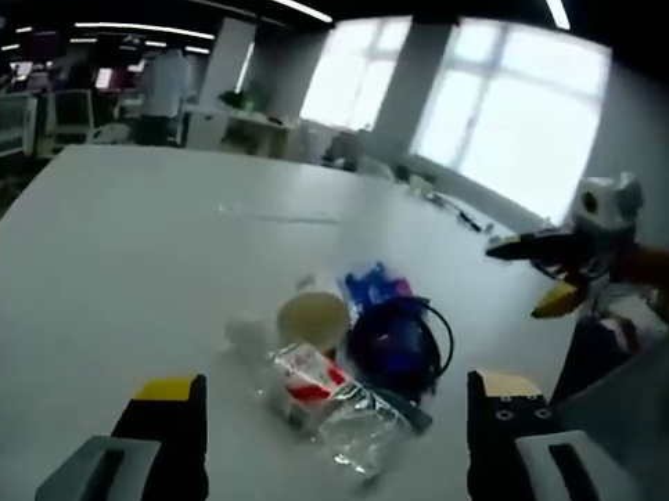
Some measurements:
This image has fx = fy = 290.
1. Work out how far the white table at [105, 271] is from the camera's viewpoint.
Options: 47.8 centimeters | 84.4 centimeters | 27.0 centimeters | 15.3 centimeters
27.0 centimeters
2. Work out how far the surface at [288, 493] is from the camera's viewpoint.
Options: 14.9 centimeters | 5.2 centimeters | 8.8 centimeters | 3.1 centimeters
14.9 centimeters
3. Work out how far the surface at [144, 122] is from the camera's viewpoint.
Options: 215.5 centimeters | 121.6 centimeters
215.5 centimeters
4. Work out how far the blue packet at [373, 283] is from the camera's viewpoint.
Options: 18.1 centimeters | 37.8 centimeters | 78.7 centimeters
37.8 centimeters
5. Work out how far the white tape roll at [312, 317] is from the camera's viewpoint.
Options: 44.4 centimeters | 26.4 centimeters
26.4 centimeters
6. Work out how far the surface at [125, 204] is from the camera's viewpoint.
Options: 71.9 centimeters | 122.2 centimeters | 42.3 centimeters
42.3 centimeters
